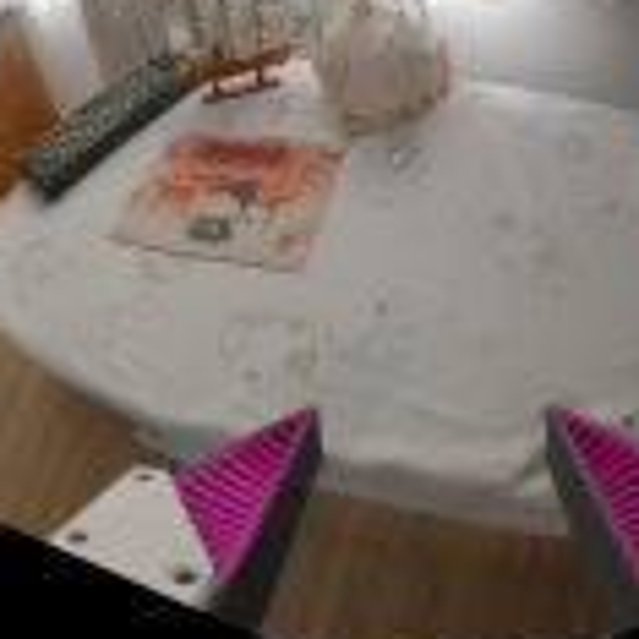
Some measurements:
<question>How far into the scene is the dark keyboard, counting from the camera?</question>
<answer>0.615 m</answer>
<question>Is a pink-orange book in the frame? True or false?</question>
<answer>true</answer>
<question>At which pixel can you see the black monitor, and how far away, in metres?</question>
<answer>This image doesn't seem to have a black monitor in it.</answer>
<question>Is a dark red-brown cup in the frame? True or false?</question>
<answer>false</answer>
